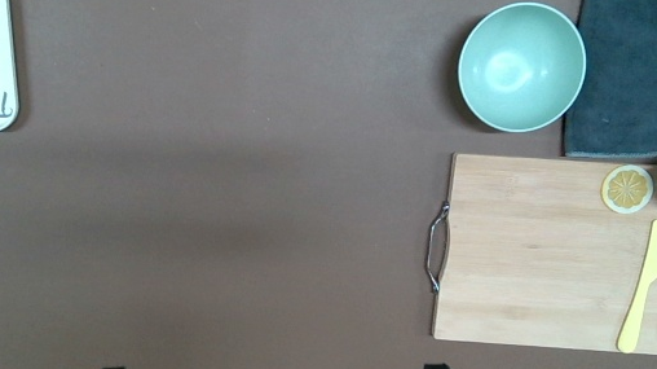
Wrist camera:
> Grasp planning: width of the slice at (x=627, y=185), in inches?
around 2.3 inches
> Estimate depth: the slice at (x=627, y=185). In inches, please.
around 22.9 inches
